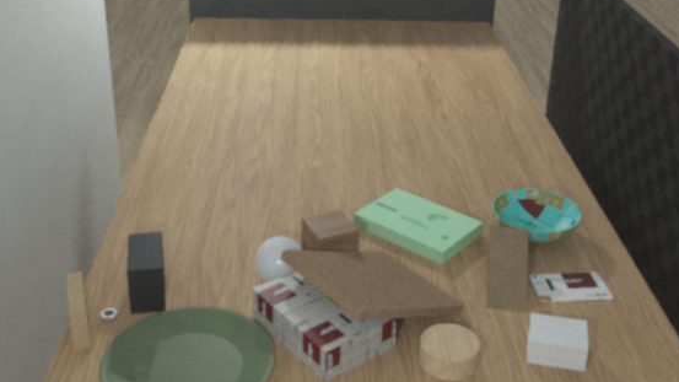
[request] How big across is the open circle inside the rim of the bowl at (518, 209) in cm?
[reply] around 11.1 centimetres
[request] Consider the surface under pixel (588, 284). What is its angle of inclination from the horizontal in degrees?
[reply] around 0°
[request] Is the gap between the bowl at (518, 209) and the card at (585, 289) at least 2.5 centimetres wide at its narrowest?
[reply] yes
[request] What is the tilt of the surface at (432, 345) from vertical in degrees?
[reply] around 89°
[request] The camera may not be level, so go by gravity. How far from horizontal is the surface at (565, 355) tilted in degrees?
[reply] around 90°
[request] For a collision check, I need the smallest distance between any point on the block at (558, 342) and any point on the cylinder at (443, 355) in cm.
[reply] around 5.1 centimetres
